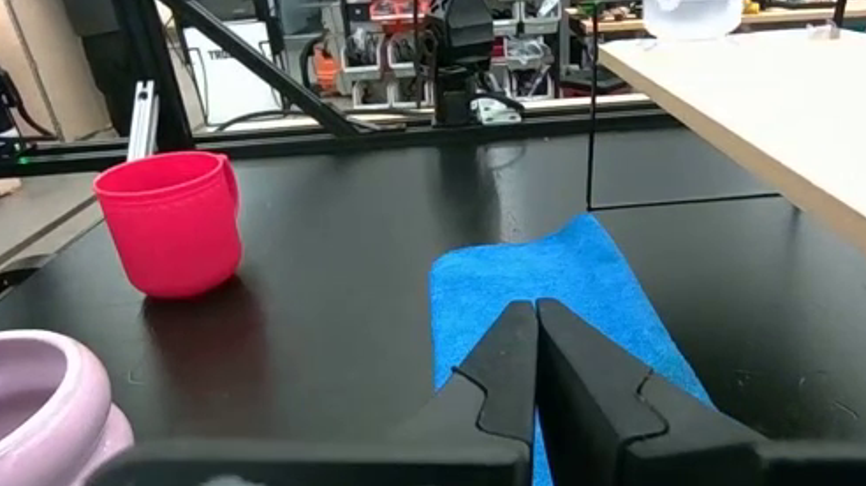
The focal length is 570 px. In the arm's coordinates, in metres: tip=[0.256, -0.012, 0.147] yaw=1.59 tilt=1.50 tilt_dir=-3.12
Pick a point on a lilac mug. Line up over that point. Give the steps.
Lilac mug: at (57, 432)
Where the gripper would land: below the picture
Error right in the picture: about -0.143 m
Error up in the picture: about 0.038 m
Picture right, in the arm's axes = (cos(yaw), sin(yaw)) = (cos(1.59), sin(1.59)) = (-0.019, 1.000)
Picture up, in the arm's axes = (-sin(yaw), cos(yaw)) = (-1.000, -0.019)
Move = error right * picture right + error up * picture up = -0.143 * (-0.019, 1.000) + 0.038 * (-1.000, -0.019) = (-0.035, -0.144) m
New position = tip + move = (0.256, -0.012) + (-0.035, -0.144) = (0.221, -0.156) m
Length of the move = sqrt((-0.035)^2 + (-0.144)^2) = 0.148 m
Lined up already (within 0.02 m)? 0.148 >= 0.02, so no
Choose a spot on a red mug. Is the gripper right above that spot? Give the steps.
Red mug: at (169, 192)
Where the gripper would land: below the picture
Error right in the picture: about -0.223 m
Error up in the picture: about 0.263 m
Picture right, in the arm's axes = (cos(yaw), sin(yaw)) = (cos(1.59), sin(1.59)) = (-0.019, 1.000)
Picture up, in the arm's axes = (-sin(yaw), cos(yaw)) = (-1.000, -0.019)
Move = error right * picture right + error up * picture up = -0.223 * (-0.019, 1.000) + 0.263 * (-1.000, -0.019) = (-0.259, -0.228) m
New position = tip + move = (0.256, -0.012) + (-0.259, -0.228) = (-0.003, -0.240) m
Length of the move = sqrt((-0.259)^2 + (-0.228)^2) = 0.345 m
Lined up (within 0.02 m)? 0.345 >= 0.02, so no
